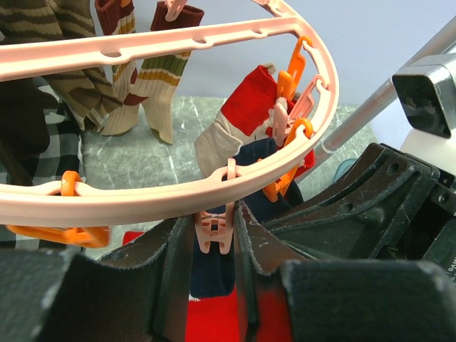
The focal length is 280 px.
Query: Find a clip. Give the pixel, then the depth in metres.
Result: <214, 239>, 0.15 m
